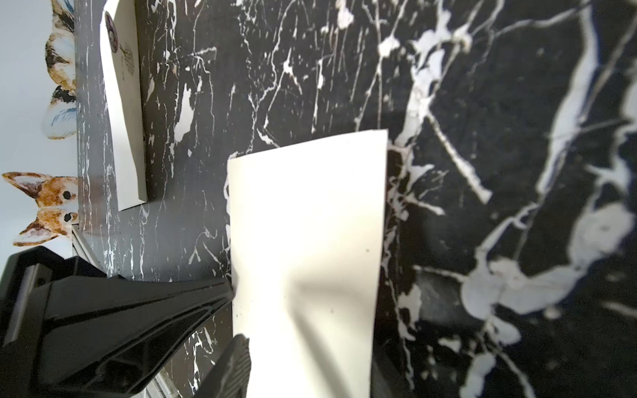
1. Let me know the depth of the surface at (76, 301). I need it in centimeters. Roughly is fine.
The distance between the lens and the surface at (76, 301) is 10 cm.
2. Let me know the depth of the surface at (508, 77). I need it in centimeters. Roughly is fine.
The distance between the lens and the surface at (508, 77) is 7 cm.
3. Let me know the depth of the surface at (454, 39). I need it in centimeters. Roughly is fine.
The distance between the lens and the surface at (454, 39) is 8 cm.
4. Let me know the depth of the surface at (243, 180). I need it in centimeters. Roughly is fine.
The distance between the lens and the surface at (243, 180) is 14 cm.
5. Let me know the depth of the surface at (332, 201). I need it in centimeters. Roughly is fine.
The distance between the lens and the surface at (332, 201) is 10 cm.
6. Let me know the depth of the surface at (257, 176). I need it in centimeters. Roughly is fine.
The distance between the lens and the surface at (257, 176) is 13 cm.
